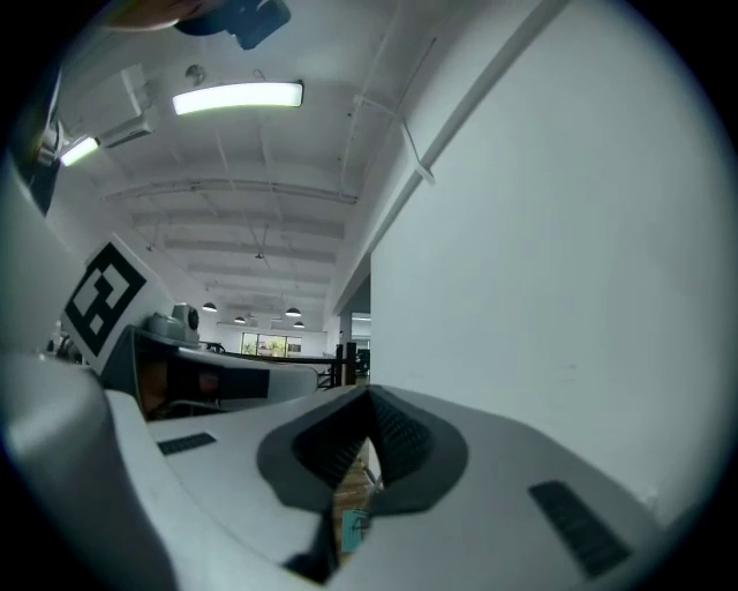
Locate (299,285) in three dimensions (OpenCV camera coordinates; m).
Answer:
(-2.183, -0.346, 5.104)

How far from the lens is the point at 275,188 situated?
212.7cm

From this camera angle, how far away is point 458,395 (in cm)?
53.3

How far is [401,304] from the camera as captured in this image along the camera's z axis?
102.7 centimetres

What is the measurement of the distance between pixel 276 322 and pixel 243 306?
1.36 metres

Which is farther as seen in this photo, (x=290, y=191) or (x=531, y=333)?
(x=290, y=191)

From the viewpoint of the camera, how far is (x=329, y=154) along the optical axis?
180.8cm

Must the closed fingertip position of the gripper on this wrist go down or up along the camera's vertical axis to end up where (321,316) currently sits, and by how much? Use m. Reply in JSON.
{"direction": "down", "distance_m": 0.595}

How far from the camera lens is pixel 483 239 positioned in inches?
19.81

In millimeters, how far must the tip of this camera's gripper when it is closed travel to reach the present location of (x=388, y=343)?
1091

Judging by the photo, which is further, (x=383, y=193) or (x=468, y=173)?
(x=383, y=193)

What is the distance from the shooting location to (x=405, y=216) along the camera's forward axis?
108.1cm

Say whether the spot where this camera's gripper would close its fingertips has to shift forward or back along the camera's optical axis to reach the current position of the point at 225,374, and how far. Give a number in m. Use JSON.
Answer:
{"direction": "back", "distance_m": 0.031}

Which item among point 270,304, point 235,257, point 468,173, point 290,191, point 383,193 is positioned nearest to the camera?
point 468,173

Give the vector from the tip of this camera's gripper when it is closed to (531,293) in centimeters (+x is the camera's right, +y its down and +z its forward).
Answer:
(41.2, -6.1, 24.3)

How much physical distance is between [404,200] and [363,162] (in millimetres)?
1409

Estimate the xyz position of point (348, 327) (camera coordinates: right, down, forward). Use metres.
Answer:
(-0.553, 0.768, 4.359)

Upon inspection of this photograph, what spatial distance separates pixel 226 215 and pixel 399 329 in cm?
396.5

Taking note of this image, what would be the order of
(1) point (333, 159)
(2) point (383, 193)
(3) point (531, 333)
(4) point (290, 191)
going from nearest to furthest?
(3) point (531, 333), (2) point (383, 193), (1) point (333, 159), (4) point (290, 191)

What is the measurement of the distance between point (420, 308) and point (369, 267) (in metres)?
1.31

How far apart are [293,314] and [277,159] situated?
4186 mm

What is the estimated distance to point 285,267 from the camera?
4428mm

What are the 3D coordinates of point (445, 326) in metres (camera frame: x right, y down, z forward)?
(0.296, 0.115, 0.652)

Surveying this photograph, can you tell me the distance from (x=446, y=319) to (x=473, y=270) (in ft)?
0.70

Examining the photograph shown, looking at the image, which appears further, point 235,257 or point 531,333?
point 235,257

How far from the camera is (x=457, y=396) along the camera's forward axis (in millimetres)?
534

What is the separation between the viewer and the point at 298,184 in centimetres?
214.9
